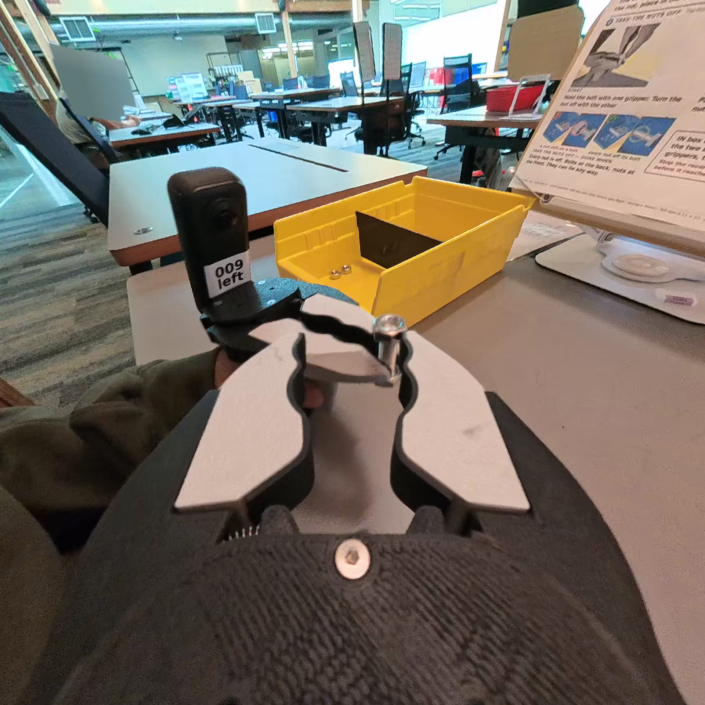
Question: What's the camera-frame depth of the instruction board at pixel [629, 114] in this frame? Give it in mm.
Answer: 319 mm

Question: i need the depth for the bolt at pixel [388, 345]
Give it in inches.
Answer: 6.0 in

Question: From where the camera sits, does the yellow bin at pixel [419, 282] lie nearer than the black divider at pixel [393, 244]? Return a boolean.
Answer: true

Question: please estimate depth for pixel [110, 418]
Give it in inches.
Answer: 8.3 in

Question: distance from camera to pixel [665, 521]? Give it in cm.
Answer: 20.0 cm

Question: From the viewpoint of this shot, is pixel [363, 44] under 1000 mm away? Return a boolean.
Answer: false

